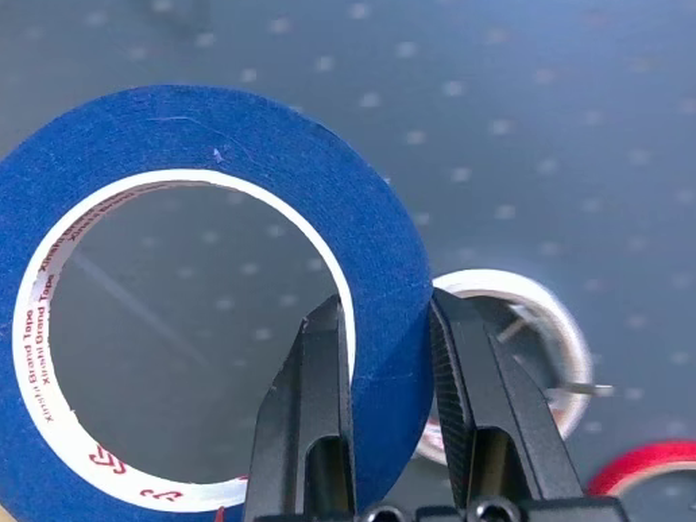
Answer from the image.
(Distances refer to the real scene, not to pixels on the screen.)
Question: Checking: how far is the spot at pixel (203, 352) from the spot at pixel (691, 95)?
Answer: I'd say 27.8 centimeters.

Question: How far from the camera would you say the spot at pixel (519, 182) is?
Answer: 24.3 centimeters.

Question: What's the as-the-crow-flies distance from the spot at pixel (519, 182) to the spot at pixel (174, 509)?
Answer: Straight line: 19.6 centimeters.

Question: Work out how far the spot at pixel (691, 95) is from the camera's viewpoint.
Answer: Looks like 22.3 centimeters.

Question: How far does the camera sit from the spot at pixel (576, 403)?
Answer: 25.3 centimeters, roughly.

